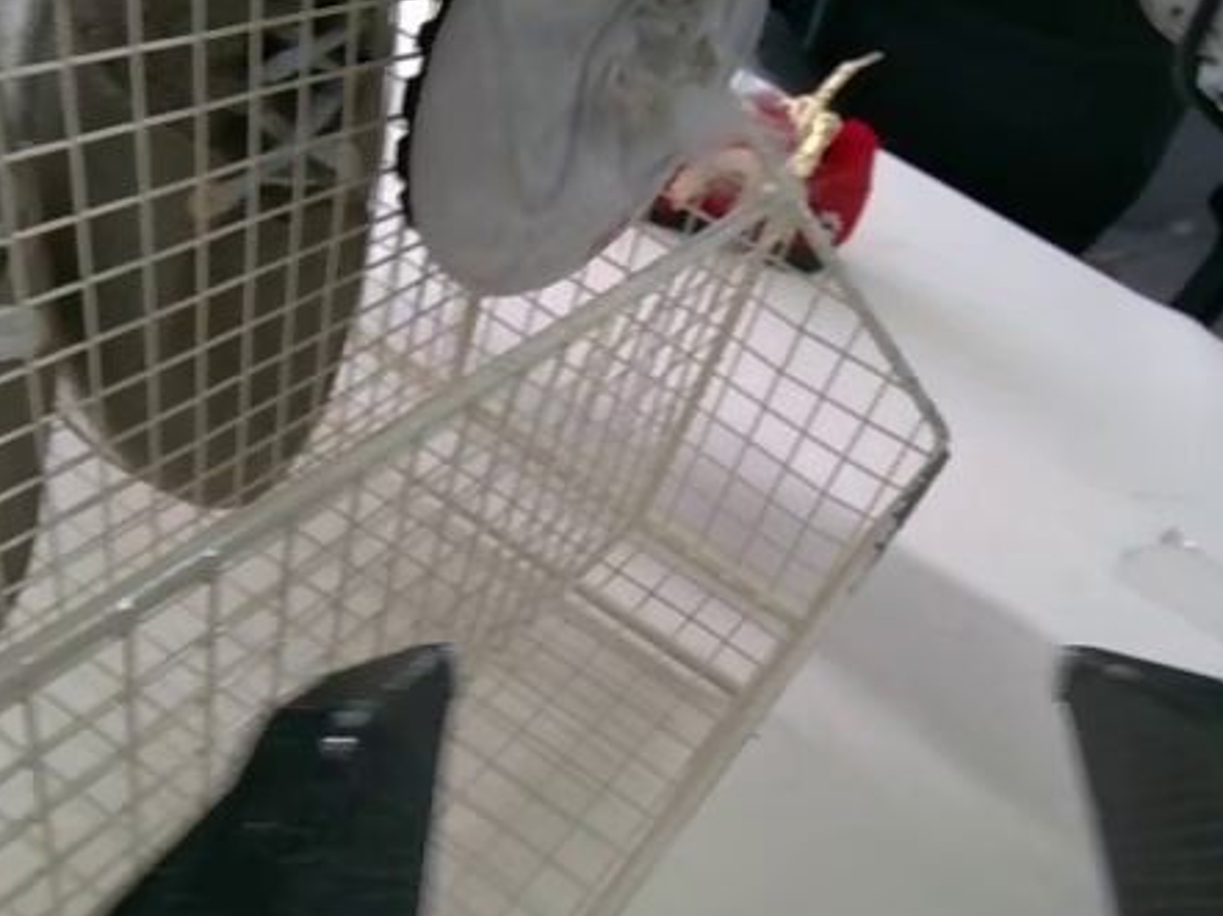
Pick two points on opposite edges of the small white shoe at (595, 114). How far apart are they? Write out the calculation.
True span: about 6.6 cm
Opposite edges: (408, 114), (737, 114)
Span in the image = 737 - 408 = 329 px
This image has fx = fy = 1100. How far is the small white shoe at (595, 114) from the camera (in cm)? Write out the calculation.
Depth = focal length * true span / span in the image = 1100 * 6.6 / 329 = 22.1 cm
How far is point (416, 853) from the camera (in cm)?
9.0
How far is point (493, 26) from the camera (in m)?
0.19
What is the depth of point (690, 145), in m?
0.23
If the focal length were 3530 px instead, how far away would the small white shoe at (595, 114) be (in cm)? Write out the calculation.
Depth = focal length * true span / span in the image = 3530 * 6.6 / 329 = 70.8 cm
